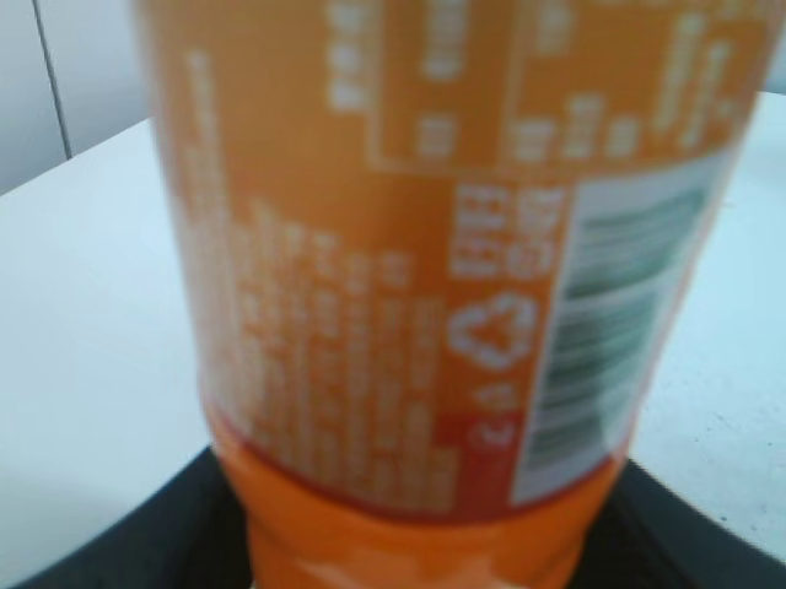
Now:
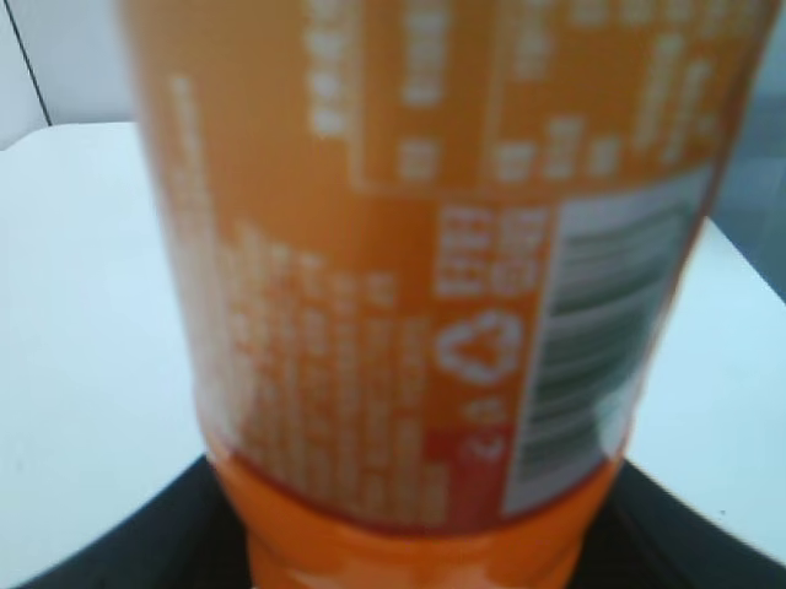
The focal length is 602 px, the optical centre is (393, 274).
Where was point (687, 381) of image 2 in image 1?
out of view
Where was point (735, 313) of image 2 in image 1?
out of view
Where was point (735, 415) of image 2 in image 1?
out of view
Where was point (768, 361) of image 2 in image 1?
out of view
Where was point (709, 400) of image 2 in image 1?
out of view
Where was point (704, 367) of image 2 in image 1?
out of view
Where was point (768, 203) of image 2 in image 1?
out of view
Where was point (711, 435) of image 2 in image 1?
out of view
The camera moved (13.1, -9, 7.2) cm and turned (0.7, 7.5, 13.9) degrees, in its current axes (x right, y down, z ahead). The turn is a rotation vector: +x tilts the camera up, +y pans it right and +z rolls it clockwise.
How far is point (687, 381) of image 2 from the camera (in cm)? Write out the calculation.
In image 1: out of view, so can't triangulate
Depth ≈ 27.9 cm
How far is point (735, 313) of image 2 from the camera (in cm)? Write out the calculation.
In image 1: out of view, so can't triangulate
Depth ≈ 31.9 cm
